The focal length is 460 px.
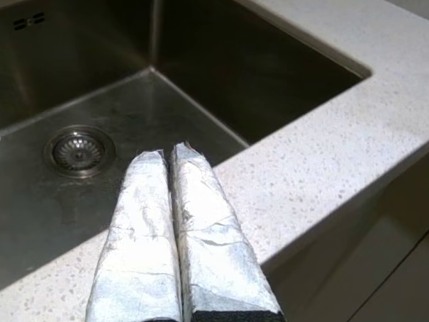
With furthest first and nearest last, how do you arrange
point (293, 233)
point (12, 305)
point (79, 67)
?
1. point (79, 67)
2. point (293, 233)
3. point (12, 305)

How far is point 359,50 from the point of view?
61.3cm

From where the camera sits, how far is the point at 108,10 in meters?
0.740

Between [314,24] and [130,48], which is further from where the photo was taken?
[130,48]

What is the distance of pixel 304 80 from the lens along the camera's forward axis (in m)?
0.663

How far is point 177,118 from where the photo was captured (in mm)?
808

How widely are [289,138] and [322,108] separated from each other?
2.59 inches

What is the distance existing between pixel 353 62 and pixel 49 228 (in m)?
0.445

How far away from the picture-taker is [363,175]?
0.459 meters

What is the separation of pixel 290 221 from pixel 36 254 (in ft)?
1.167

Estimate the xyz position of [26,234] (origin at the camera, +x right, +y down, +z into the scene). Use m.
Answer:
(-0.259, 0.101, 0.601)

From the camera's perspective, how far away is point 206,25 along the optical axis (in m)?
0.749

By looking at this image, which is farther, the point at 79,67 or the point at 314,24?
the point at 79,67

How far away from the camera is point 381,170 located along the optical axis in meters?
0.469

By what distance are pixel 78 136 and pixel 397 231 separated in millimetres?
492

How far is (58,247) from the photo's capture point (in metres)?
0.599

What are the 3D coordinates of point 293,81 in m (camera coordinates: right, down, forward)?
(0.105, -0.108, 0.675)
